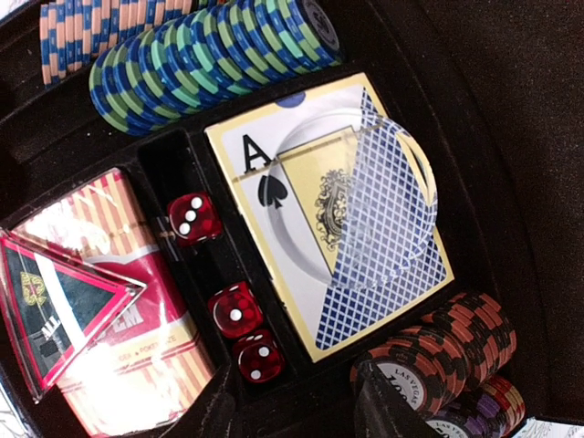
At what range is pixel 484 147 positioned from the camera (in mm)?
101

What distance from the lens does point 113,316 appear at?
0.291 ft

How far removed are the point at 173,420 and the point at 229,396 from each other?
0.109 feet

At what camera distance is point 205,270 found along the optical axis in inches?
4.37

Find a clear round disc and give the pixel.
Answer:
[388,195]

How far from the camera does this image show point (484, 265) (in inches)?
3.95

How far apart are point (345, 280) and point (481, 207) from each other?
59 millimetres

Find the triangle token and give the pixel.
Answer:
[64, 306]

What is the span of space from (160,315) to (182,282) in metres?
0.015

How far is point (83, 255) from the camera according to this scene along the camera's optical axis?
0.296 ft

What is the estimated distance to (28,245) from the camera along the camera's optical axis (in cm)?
8.5

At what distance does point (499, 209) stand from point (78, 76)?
174 millimetres

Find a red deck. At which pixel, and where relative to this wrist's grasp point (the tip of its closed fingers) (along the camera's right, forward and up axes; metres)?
(153, 336), offset (-0.049, 0.000, 0.012)

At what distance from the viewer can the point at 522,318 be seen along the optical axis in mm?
103

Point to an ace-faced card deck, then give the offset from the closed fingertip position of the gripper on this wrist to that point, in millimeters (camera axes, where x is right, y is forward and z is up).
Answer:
(275, 237), offset (-7, 7, 46)

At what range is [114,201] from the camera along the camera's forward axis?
0.308 ft

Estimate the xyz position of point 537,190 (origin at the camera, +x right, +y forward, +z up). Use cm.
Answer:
(9.4, 9.4, 1.0)

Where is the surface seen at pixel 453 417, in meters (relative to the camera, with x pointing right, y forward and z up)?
(0.068, 0.101, -0.085)

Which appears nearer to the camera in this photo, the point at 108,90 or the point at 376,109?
the point at 108,90
